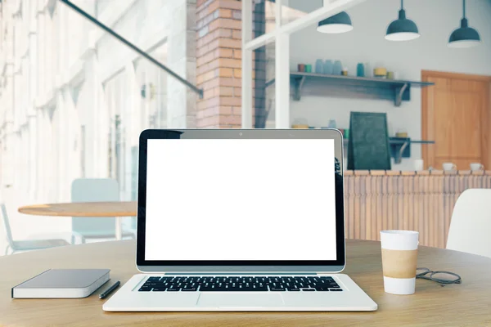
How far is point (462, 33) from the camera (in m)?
4.836
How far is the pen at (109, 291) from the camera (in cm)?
88.3
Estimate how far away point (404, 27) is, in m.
4.559
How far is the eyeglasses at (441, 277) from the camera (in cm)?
102.0
